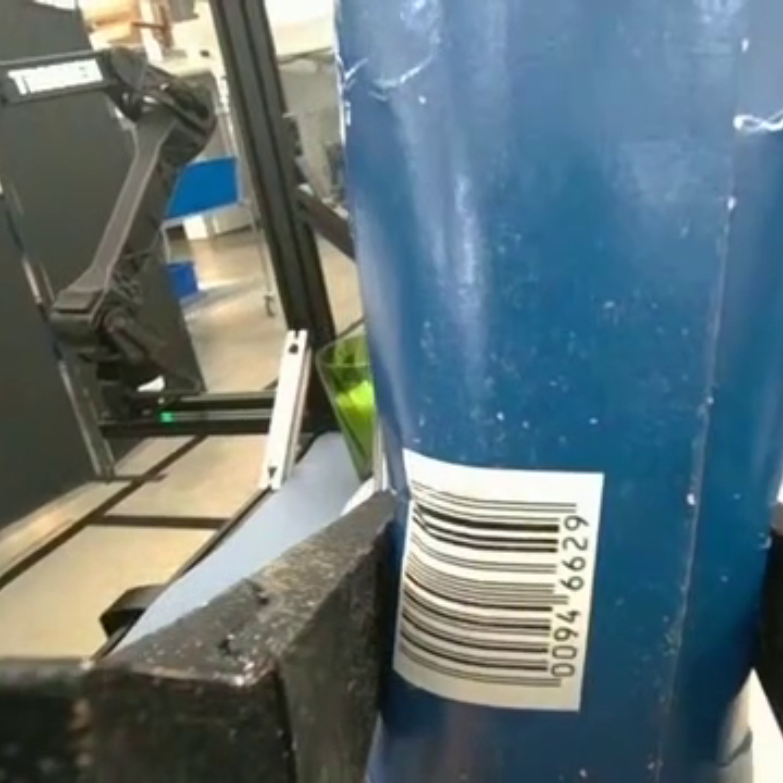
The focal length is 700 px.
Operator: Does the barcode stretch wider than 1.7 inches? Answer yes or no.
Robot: No.
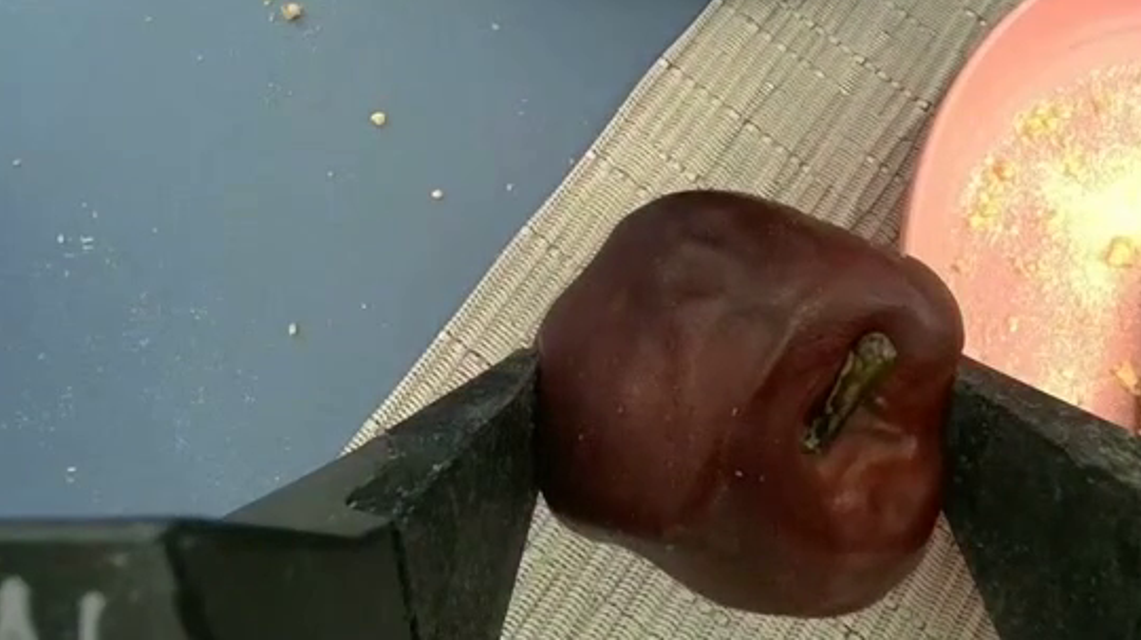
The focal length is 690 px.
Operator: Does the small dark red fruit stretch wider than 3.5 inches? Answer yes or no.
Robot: No.
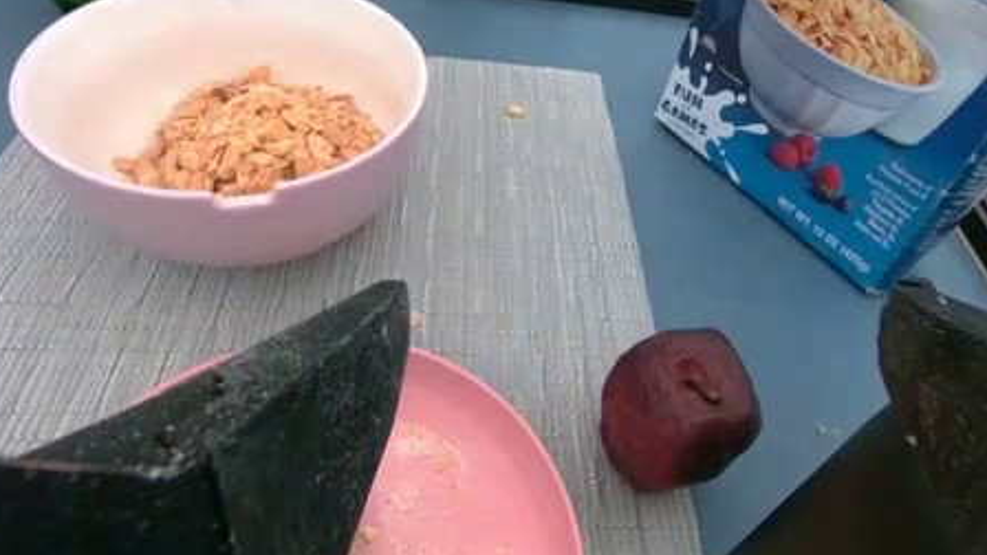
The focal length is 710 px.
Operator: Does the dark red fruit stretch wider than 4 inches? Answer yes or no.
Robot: No.
